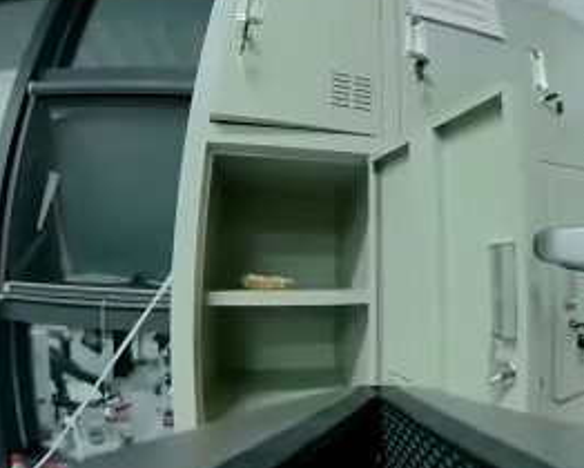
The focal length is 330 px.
| the open door at (451, 248) z-depth | 1 foot |
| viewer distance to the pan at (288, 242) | Not in frame |
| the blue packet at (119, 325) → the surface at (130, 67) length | Blue packet not visible |
